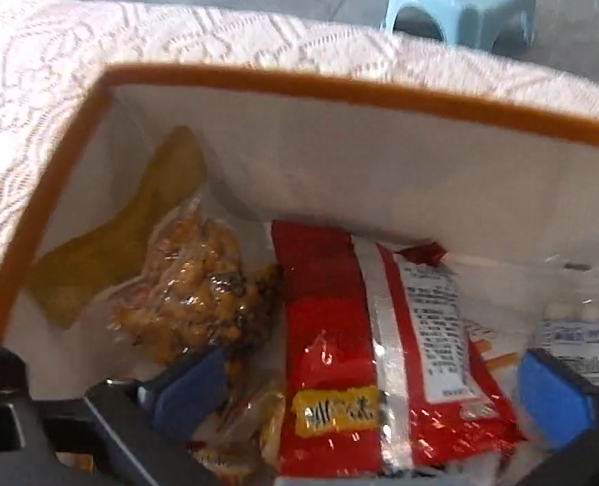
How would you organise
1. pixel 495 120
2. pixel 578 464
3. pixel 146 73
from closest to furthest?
pixel 578 464 → pixel 495 120 → pixel 146 73

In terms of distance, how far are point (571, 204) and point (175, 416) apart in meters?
0.145

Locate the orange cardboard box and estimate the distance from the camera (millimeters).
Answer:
[449,104], 142 millimeters

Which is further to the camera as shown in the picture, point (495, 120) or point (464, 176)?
point (464, 176)

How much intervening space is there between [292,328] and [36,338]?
9.0cm

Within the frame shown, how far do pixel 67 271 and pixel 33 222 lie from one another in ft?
0.066

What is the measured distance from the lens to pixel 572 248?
0.623ft

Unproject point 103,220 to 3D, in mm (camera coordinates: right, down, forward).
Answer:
(-73, -8, 185)

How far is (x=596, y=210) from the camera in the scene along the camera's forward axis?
163mm

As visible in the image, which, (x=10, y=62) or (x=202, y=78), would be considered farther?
(x=10, y=62)

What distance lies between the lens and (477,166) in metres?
0.162

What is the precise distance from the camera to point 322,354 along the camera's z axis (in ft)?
0.563

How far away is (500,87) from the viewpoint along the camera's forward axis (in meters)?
0.267

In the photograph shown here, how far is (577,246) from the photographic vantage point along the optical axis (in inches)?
7.38

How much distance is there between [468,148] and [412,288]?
0.059m

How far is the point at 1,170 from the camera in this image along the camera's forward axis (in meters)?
0.303

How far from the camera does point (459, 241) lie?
0.209 metres

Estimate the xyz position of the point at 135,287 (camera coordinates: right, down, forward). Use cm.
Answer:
(-5.7, 1.5, 17.4)

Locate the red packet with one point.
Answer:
(353, 319)
